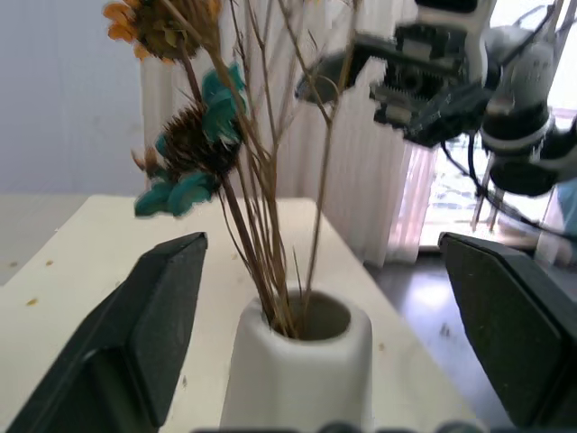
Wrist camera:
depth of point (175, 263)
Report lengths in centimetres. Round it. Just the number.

8

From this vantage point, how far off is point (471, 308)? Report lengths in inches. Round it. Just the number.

3

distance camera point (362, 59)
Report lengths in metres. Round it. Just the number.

0.23

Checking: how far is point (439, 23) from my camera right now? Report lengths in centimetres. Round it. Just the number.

21

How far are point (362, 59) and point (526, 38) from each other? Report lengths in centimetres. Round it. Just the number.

14

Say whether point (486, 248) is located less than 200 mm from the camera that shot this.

yes

